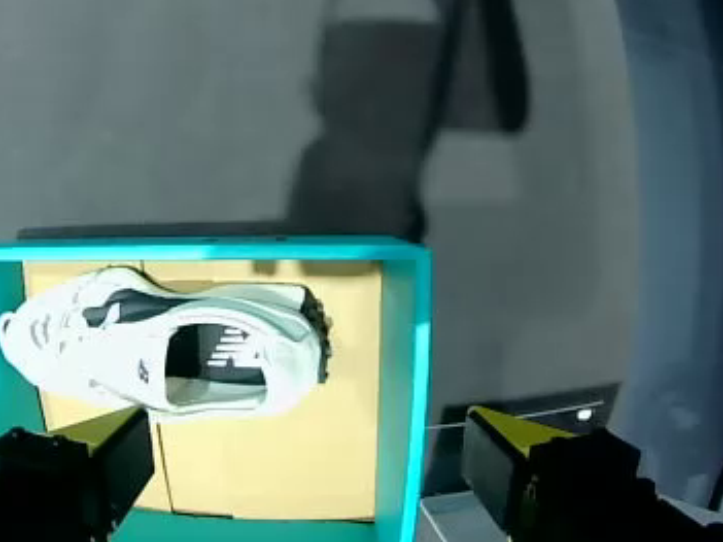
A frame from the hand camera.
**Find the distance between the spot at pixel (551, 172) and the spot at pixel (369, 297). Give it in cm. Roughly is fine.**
Approximately 21 centimetres

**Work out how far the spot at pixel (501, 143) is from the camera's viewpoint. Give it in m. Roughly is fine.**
Approximately 0.37 metres

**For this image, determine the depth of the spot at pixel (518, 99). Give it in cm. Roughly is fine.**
Approximately 37 centimetres

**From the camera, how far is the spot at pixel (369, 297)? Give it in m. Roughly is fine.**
Approximately 0.37 metres

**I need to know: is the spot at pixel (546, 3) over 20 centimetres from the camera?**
Yes

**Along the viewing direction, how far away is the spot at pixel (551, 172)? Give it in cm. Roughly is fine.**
Approximately 38 centimetres

